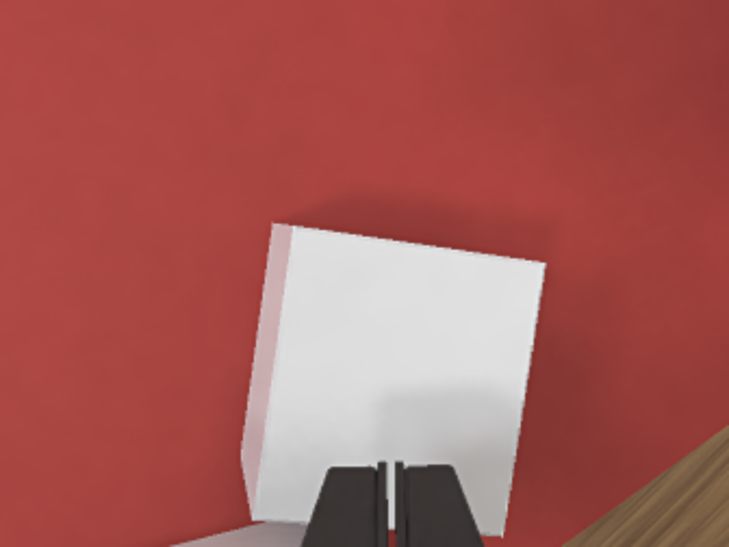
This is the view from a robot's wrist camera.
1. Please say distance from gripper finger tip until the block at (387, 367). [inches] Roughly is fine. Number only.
1
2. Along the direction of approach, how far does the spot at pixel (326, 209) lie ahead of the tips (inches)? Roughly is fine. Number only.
3
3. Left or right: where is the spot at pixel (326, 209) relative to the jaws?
left
